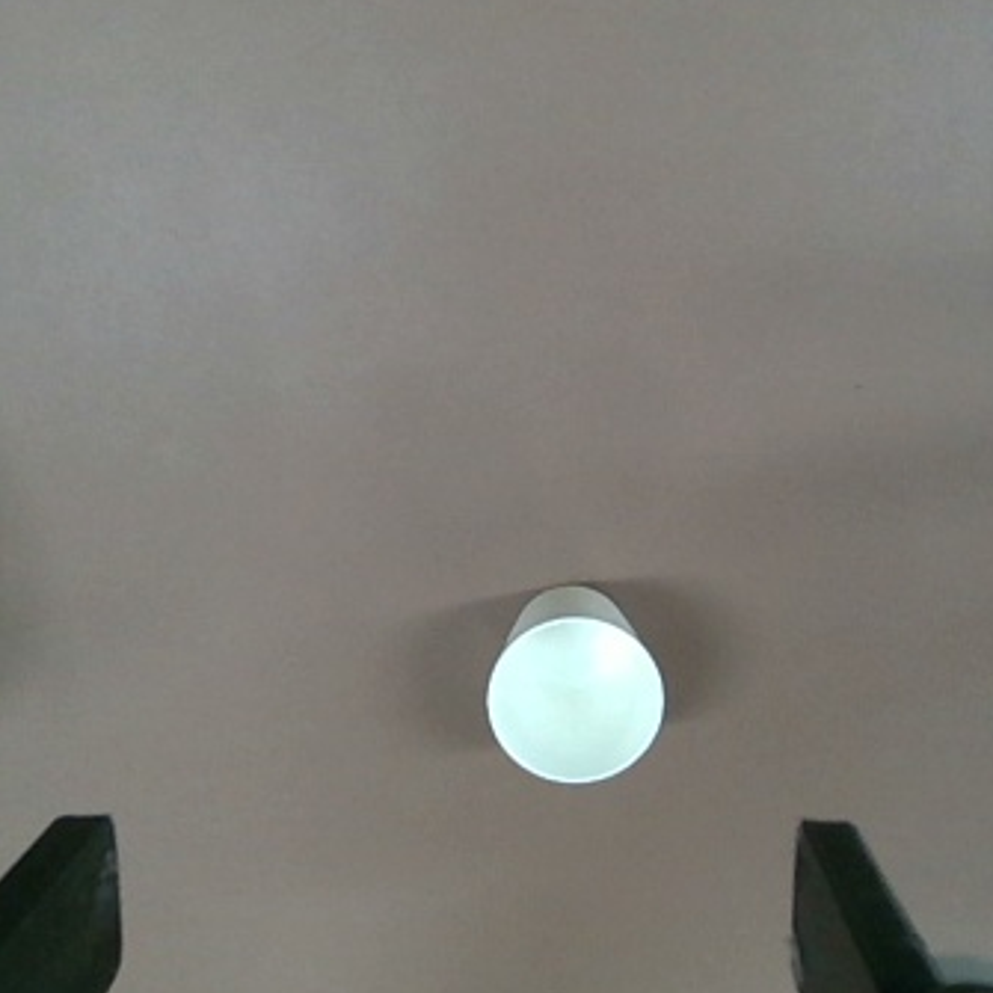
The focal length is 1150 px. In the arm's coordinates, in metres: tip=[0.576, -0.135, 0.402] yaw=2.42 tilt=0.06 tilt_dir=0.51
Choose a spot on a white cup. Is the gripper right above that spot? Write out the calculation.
White cup: pixel (573, 695)
Spot straight below the gripper: (524, 455)
Gap right in the picture ≈ 0.020 m
Gap up in the picture ≈ -0.093 m
Picture right, in the arm's axes = (cos(yaw), sin(yaw)) = (cos(2.42), sin(2.42)) = (-0.751, 0.661)
Picture up, in the arm's axes = (-sin(yaw), cos(yaw)) = (-0.661, -0.751)
Move = gap right · picture right + gap up · picture up = 0.020 · (-0.751, 0.661) + (-0.093) · (-0.661, -0.751) = (0.046, 0.083) m
New position = tip + move = (0.576, -0.135) + (0.046, 0.083) = (0.622, -0.052) m
Length of the move = √(0.046² + 0.083²) = 0.095 m
Lined up (within 0.02 m)? 0.095 ≥ 0.02, so no
